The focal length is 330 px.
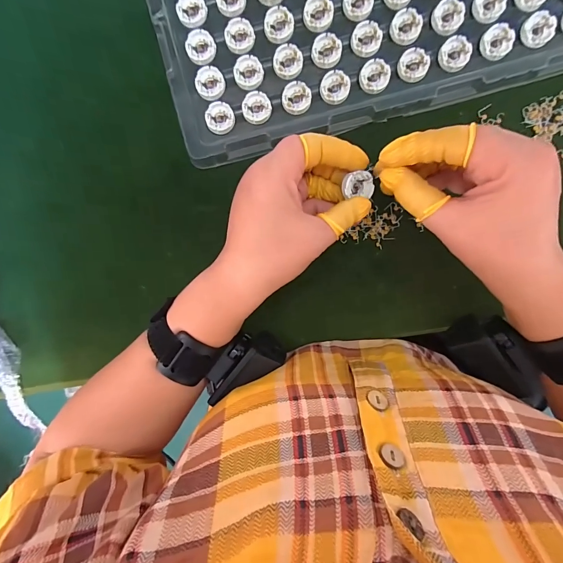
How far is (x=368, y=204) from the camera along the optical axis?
230 millimetres

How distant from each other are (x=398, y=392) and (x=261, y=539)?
0.370 feet

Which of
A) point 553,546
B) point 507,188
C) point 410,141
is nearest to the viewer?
point 553,546

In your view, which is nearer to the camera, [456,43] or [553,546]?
[553,546]

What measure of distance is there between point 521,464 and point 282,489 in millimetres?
119

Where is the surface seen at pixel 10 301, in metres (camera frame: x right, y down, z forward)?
(-0.241, 0.018, 0.284)

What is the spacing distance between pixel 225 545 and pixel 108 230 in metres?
0.262

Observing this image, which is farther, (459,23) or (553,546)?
(459,23)

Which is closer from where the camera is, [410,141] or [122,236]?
[410,141]

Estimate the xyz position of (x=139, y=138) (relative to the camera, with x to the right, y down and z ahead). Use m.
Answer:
(-0.135, -0.136, 0.309)

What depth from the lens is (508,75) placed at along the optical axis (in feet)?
0.829

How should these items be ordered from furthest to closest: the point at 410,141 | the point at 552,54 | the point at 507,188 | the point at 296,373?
the point at 552,54
the point at 296,373
the point at 410,141
the point at 507,188

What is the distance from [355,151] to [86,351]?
0.281m

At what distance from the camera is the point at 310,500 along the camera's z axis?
15.2cm

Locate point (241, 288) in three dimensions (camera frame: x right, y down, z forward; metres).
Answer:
(-0.025, 0.004, 0.203)

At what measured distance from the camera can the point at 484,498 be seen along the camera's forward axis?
15.4 centimetres

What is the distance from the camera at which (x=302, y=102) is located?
261 mm

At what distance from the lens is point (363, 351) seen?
0.849 feet

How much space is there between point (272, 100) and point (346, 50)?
0.071 m

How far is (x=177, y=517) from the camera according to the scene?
0.512ft

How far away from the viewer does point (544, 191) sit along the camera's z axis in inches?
6.67

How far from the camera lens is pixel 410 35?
10.11 inches

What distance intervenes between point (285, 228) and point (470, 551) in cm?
17.7
